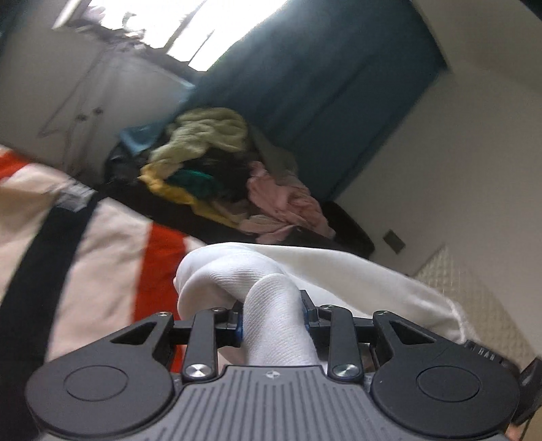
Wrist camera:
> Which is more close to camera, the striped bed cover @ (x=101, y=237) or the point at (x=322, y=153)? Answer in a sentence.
Checking the striped bed cover @ (x=101, y=237) against the point at (x=322, y=153), the one with less depth is the striped bed cover @ (x=101, y=237).
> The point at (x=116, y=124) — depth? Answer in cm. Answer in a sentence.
Along the camera's viewing axis, the point at (x=116, y=124) is 120.8cm out.
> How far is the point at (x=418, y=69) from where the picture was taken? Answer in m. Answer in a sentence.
The point at (x=418, y=69) is at a depth of 1.481m.
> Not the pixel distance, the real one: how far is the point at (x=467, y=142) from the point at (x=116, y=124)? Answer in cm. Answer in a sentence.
Measured point to point, the point at (x=467, y=142) and the point at (x=116, y=124) are 230.0cm apart.
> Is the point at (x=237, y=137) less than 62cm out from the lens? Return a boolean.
False
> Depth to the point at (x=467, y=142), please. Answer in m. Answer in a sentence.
The distance between the lens and the point at (x=467, y=142) is 1.281m.
